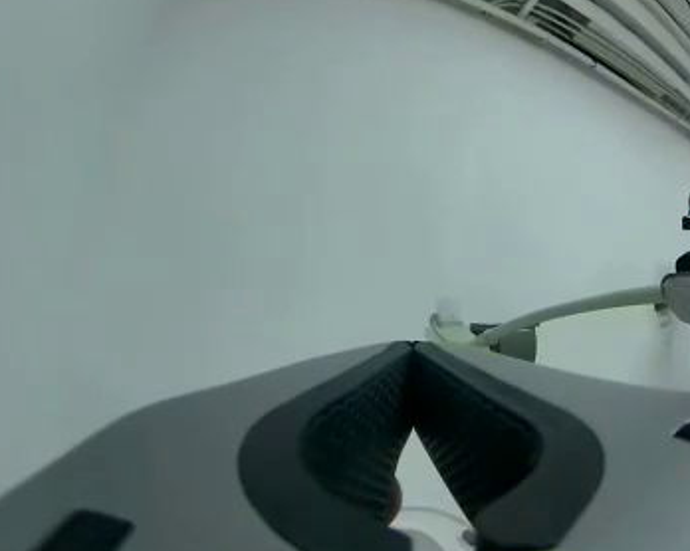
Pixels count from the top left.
Input: Which has the larger distance to the camera, the spot at pixel column 258, row 423 or the spot at pixel column 199, row 98?
Output: The spot at pixel column 199, row 98
Input: Which has the larger distance to the camera, the spot at pixel column 314, row 405 or the spot at pixel column 266, row 111?
Output: The spot at pixel column 266, row 111
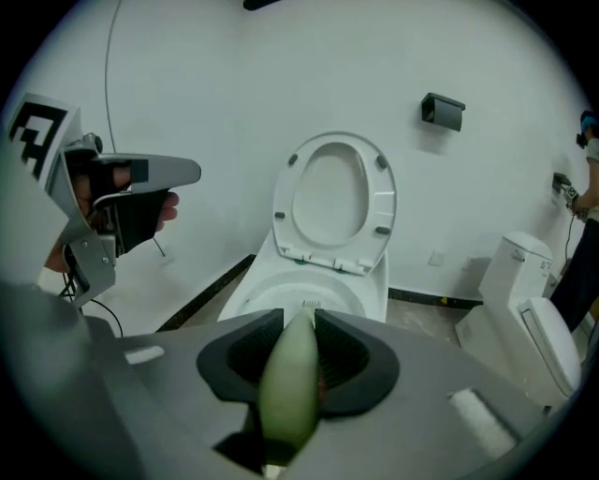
Input: Which has the larger distance to the camera, the bowl located at column 300, row 292 or the spot at pixel column 315, row 125?
Output: The spot at pixel column 315, row 125
Input: Which has the larger distance to the camera, the spot at pixel column 359, row 269 or the spot at pixel column 197, row 282?
Output: The spot at pixel column 197, row 282
